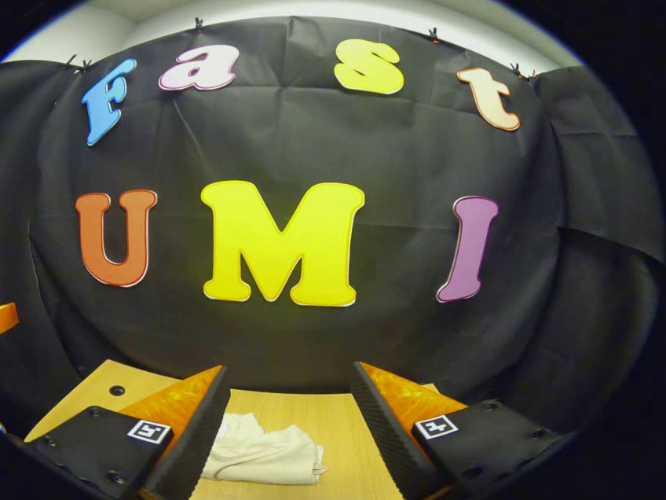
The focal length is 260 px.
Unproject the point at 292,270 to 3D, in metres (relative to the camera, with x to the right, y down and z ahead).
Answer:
(-0.091, 0.054, 0.571)

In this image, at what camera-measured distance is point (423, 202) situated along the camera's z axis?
0.580 metres

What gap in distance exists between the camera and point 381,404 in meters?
0.091

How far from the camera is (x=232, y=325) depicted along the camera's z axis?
578mm

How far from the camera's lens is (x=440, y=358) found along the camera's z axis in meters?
0.688

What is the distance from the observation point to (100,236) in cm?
49.6

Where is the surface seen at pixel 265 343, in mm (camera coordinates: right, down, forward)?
(-168, 277, 599)

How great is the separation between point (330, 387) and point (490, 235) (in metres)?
0.675

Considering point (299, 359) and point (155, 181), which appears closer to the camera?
point (155, 181)

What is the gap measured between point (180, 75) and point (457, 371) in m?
1.360

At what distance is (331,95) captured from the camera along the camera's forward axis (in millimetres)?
534

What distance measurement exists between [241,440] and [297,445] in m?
0.137

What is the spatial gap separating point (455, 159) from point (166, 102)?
2.593ft

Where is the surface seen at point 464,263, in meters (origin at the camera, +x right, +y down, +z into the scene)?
(0.355, 0.039, 0.615)

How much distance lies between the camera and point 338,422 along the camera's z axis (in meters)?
0.548

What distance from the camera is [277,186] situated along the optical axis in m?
0.543

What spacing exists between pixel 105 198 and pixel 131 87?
418 mm

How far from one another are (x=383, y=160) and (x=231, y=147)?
35.9 cm

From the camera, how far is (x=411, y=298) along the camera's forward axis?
24.33 inches

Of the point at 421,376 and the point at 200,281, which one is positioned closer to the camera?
the point at 200,281

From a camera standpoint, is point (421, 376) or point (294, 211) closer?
point (294, 211)
